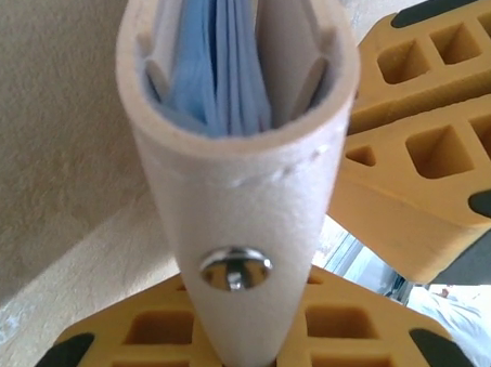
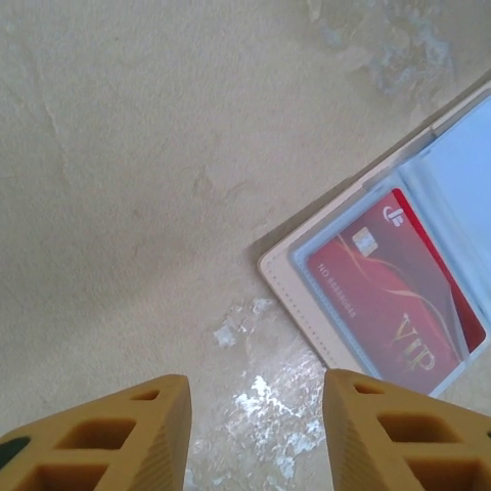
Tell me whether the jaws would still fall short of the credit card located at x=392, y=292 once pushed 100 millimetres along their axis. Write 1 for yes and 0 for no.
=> 0
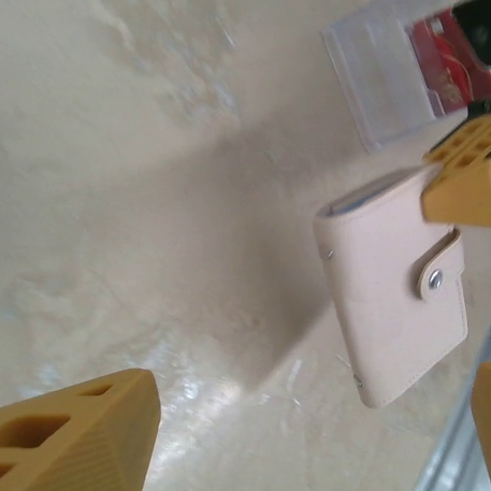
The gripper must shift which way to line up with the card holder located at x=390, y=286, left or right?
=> right
